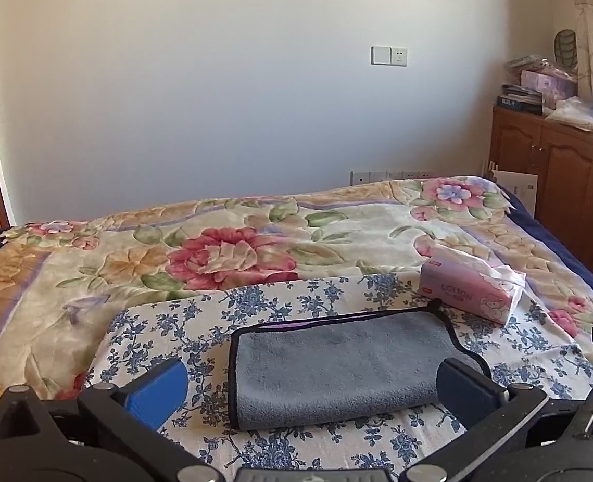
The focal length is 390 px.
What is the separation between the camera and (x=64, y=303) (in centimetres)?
64.5

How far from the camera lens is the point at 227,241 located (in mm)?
867

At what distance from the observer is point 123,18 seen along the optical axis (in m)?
1.40

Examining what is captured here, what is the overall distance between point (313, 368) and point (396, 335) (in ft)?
0.43

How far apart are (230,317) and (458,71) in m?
1.73

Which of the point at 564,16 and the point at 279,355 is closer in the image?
the point at 279,355

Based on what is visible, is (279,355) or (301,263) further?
(301,263)

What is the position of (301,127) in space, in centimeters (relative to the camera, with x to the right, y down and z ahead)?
(2.1, -52.5, 173.7)

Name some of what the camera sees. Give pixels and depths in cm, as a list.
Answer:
- grey towel (342, 369): 45.2 cm
- blue-flowered white cloth (186, 322): 57.0 cm
- floral blanket (227, 250): 83.6 cm
- pink tissue box (472, 289): 53.6 cm

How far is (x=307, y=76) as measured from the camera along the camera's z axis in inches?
64.65

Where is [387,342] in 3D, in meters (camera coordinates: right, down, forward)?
(0.120, 0.134, 0.492)

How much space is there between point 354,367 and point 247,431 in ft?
0.51

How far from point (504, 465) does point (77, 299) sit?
766 millimetres

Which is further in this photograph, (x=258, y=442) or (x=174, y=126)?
(x=174, y=126)

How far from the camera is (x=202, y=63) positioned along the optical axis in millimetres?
1555

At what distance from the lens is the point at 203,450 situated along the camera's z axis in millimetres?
353

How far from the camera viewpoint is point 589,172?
117.6 centimetres

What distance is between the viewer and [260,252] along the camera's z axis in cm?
81.8
